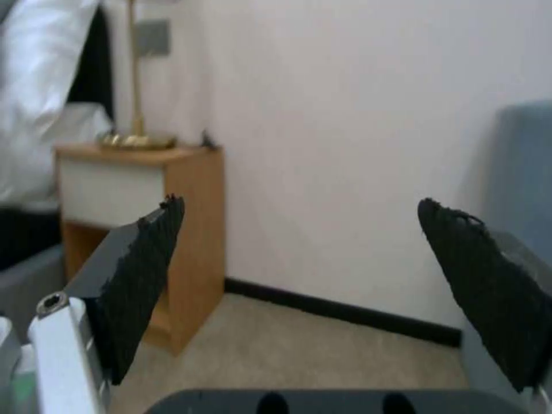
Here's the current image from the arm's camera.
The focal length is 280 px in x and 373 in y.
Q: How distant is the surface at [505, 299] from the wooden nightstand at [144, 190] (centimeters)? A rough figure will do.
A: 79 cm
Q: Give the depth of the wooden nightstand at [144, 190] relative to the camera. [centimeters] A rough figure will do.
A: 74 cm
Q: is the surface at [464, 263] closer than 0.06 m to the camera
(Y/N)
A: N
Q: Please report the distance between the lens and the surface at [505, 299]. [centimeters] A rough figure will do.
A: 8 cm
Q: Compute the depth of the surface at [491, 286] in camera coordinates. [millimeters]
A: 82 mm
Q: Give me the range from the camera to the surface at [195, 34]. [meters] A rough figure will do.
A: 1.00 m
